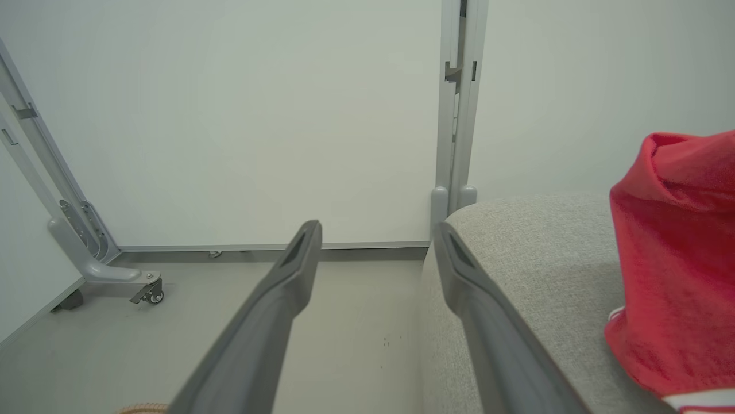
### How far does the seat at pixel x=534, y=259 lie from the point of view of this shot?
About 263 millimetres

### From the camera's point of view, is the grey metal post at pixel x=447, y=123 more than 1500 millimetres away? (Y/N)
N

### Could you check which is nearer to the camera, the point at x=169, y=248 or the point at x=619, y=85?
The point at x=619, y=85

### Figure out whether the point at x=545, y=276 or the point at x=438, y=21 is nearer the camera.
The point at x=545, y=276

### Say the depth of the point at x=201, y=138.
About 656 millimetres

### Determine whether the point at x=498, y=25 or the point at x=544, y=289 is closer to the camera.
The point at x=544, y=289

